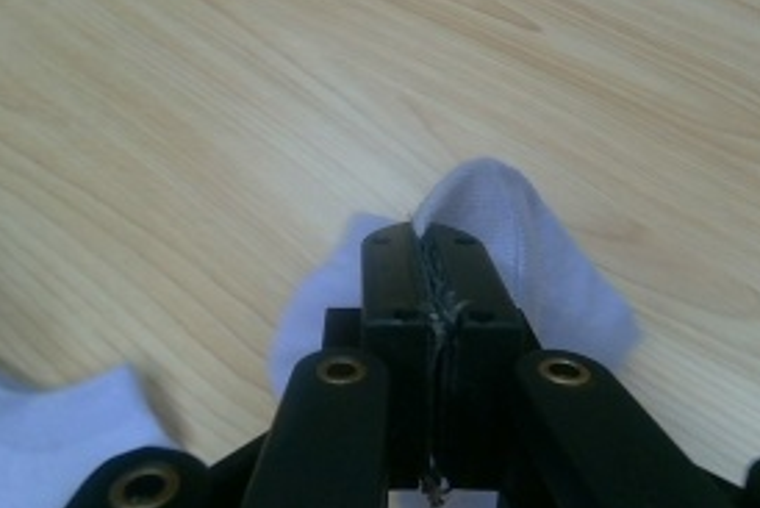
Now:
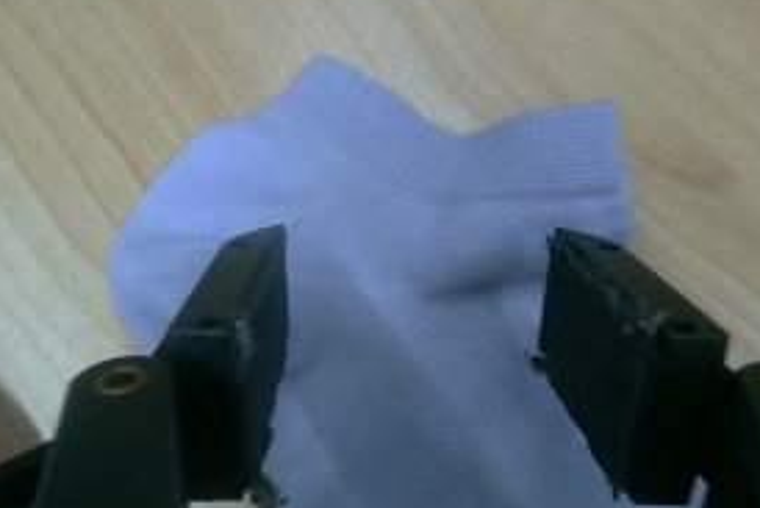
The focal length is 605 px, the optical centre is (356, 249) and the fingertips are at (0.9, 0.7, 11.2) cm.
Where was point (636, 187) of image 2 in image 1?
[586, 251]
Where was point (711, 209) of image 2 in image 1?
[636, 253]
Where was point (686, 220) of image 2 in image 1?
[623, 264]
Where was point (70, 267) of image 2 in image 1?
[243, 392]
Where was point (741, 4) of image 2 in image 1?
[623, 116]
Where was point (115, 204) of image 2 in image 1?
[258, 344]
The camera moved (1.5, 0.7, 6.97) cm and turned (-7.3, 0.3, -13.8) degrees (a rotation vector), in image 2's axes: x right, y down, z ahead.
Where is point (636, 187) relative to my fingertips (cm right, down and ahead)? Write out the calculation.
In image 1: (586, 251)
Lens distortion: small
With the camera's turn undone = (586, 251) rotated by (7.3, -0.3, 13.8) degrees = (585, 229)
Parallax in x = 585 − 636 = -51 px
Pixels from centre = 585 − 356 = 229 px
Depth = (focal length × move right − pixels from centre × move ahead) / parallax = (605 × 1.5 − 229 × 6.97) / (-51) = (907.5 − 1596.13) / (-51) = -688.63 / (-51) = 13.5 cm
Right of the camera = (x − centre x) × depth / focal length = (636 − 356) × 13.5 / 605 = 6.2 cm
Down from the camera = (y − centre y) × depth / focal length = (187 − 249) × 13.5 / 605 = -1.4 cm
Offset = (right, down, depth) − fingertips = (6.2, -1.4, 13.5) − (0.9, 0.7, 11.2) = (5.3, -2.1, 2.3) cm
Between the fingers? no
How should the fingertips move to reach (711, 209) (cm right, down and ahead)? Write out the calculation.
In image 1: (636, 253)
Lens distortion: small
With the camera's turn undone = (636, 253) rotated by (7.3, -0.3, 13.8) degrees = (632, 243)
Parallax in x = 632 − 711 = -79 px
Pixels from centre = 632 − 356 = 276 px
Depth = (focal length × move right − pixels from centre × move ahead) / parallax = (605 × 1.5 − 276 × 6.97) / (-79) = (907.5 − 1923.72) / (-79) = -1016.22 / (-79) = 12.9 cm
Right of the camera = (x − centre x) × depth / focal length = (711 − 356) × 12.9 / 605 = 7.6 cm
Down from the camera = (y − centre y) × depth / focal length = (209 − 249) × 12.9 / 605 = -0.9 cm
Offset = (right, down, depth) − fingertips = (7.6, -0.9, 12.9) − (0.9, 0.7, 11.2) = (6.7, -1.6, 1.7) cm
Between the fingers? no
